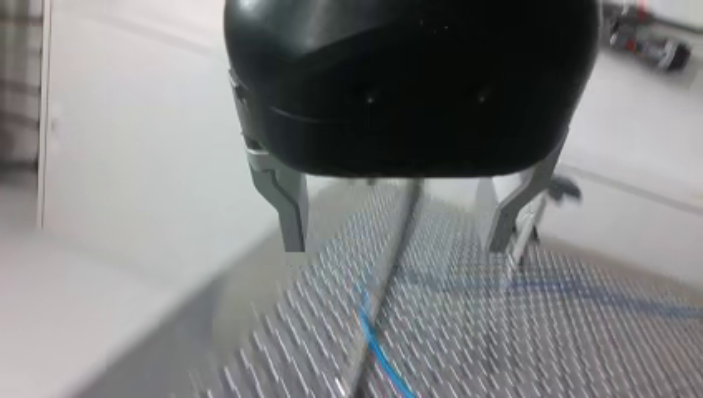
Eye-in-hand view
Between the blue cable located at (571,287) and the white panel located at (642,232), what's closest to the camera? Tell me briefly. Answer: the blue cable
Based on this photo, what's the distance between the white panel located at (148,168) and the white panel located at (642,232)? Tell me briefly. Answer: About 126.3 cm.
